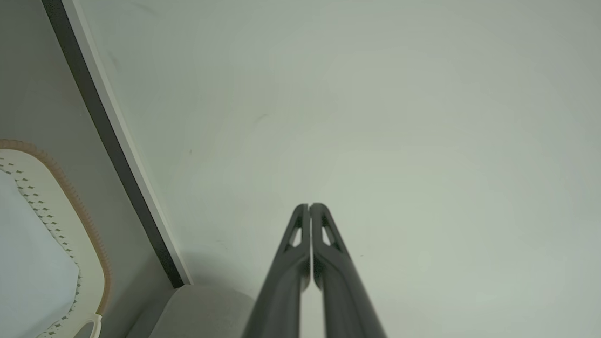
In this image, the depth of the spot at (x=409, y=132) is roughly five hundred sixty-one millimetres.
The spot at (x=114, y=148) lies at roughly six hundred sixteen millimetres from the camera.
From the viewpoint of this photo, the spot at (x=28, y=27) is four hundred fifty-eight millimetres away.
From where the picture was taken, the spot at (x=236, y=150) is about six hundred five millimetres away.
